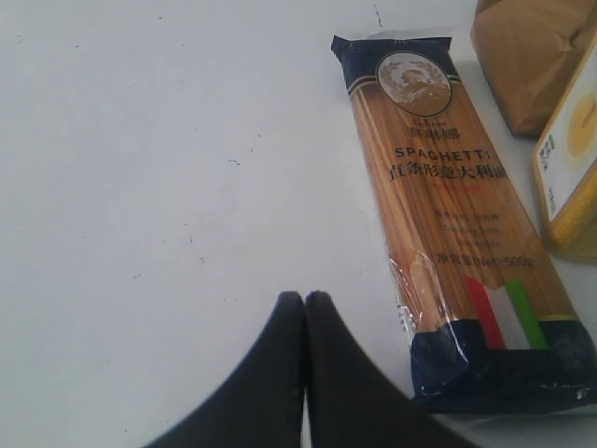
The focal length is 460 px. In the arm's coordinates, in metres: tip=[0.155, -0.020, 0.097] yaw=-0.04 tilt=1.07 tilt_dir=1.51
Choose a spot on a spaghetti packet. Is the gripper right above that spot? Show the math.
Spaghetti packet: pixel (502, 345)
Spot straight below the gripper: (290, 441)
Offset right in the image ≈ 0.071 m
Offset up in the image ≈ 0.013 m
Image right, in the arm's axes = (cos(yaw), sin(yaw)) = (cos(-0.04), sin(-0.04)) = (0.999, -0.040)
Image up, in the arm's axes = (-sin(yaw), cos(yaw)) = (0.040, 0.999)
Move = offset right × image right + offset up × image up = 0.071 × (0.999, -0.040) + 0.013 × (0.040, 0.999) = (0.071, 0.010) m
New position = tip + move = (0.155, -0.020) + (0.071, 0.010) = (0.226, -0.010) m
Length of the move = √(0.071² + 0.010²) = 0.072 m
Lined up (within 0.02 m)? 0.072 ≥ 0.02, so no
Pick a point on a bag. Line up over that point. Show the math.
Bag: pixel (532, 42)
Spot straight below the gripper: (290, 441)
Offset right in the image ≈ 0.154 m
Offset up in the image ≈ 0.226 m
Image right, in the arm's axes = (cos(yaw), sin(yaw)) = (cos(-0.04), sin(-0.04)) = (0.999, -0.040)
Image up, in the arm's axes = (-sin(yaw), cos(yaw)) = (0.040, 0.999)
Move = offset right × image right + offset up × image up = 0.154 × (0.999, -0.040) + 0.226 × (0.040, 0.999) = (0.163, 0.220) m
New position = tip + move = (0.155, -0.020) + (0.163, 0.220) = (0.318, 0.200) m
Length of the move = √(0.163² + 0.220²) = 0.274 m
Already lined up (within 0.02 m)? 0.274 ≥ 0.02, so no
